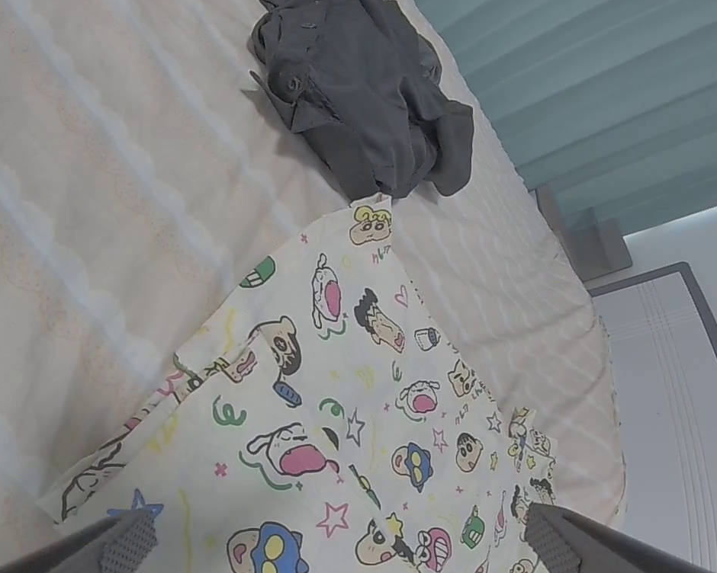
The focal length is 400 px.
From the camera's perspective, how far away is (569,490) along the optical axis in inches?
21.49

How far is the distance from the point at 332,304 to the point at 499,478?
31.1 cm

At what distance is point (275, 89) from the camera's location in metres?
0.301

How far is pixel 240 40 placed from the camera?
329 mm

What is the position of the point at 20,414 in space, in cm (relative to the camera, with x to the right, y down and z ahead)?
(-13.9, 5.0, 12.4)

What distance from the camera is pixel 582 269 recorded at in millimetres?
1456

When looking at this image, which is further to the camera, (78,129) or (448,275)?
(448,275)

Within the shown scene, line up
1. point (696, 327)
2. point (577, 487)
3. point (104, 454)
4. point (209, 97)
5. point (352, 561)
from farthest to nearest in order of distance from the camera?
point (696, 327), point (577, 487), point (209, 97), point (352, 561), point (104, 454)

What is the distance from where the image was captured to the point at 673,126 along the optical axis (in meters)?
1.228

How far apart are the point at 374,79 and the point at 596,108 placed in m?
1.407

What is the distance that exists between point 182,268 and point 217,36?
0.229 metres

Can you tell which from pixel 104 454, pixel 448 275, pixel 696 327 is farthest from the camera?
pixel 696 327

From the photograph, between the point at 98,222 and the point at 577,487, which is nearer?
the point at 98,222

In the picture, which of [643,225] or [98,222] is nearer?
[98,222]

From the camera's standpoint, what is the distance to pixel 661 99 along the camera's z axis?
46.51 inches

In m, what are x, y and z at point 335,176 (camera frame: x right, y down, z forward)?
(-0.020, -0.098, 0.344)

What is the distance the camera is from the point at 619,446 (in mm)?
684

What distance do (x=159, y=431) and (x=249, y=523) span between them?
0.243 ft

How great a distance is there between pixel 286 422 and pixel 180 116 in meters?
0.213

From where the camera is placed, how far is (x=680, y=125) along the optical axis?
1.214 meters

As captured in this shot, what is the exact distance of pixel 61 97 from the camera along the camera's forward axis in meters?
0.181

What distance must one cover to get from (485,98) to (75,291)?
1.570 m

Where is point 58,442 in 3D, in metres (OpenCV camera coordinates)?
(-0.127, 0.064, 0.132)
